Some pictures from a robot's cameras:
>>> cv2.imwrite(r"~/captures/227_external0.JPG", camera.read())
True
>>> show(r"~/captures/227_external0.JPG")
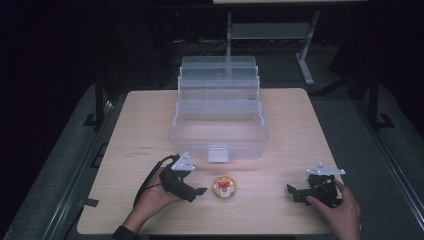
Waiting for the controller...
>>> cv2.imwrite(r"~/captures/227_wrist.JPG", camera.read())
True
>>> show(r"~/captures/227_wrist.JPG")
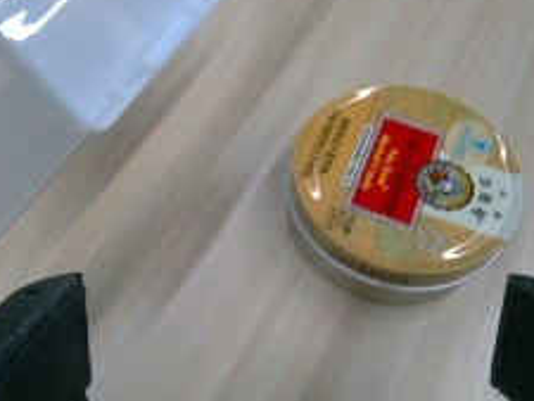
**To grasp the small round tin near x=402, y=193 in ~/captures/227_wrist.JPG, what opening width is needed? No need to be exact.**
I'd estimate 0.07 m.

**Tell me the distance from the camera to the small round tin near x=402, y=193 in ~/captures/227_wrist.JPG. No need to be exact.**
It's 0.15 m away.

